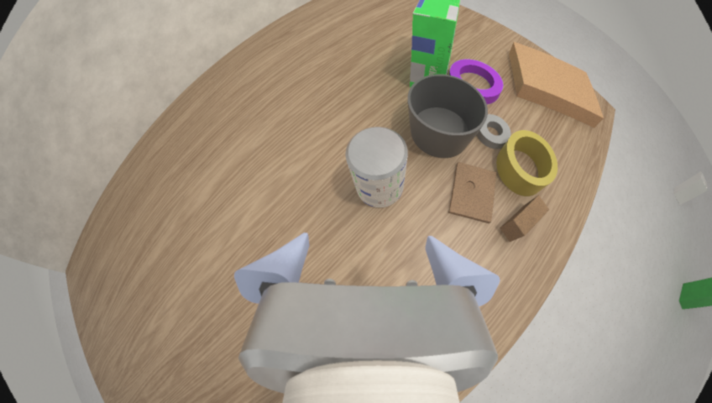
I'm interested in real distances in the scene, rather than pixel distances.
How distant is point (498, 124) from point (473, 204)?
approximately 17 cm
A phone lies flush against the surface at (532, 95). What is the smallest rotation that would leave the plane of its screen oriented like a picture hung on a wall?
approximately 0°
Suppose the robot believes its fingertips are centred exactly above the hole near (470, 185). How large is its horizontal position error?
approximately 19 cm
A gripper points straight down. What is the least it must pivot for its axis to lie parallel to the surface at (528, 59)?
approximately 90°
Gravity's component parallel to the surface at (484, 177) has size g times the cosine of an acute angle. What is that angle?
approximately 90°
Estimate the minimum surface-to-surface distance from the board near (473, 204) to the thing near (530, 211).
approximately 2 cm
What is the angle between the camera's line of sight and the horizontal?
approximately 69°
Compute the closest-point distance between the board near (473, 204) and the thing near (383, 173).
approximately 8 cm
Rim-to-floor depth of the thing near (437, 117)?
approximately 7 cm
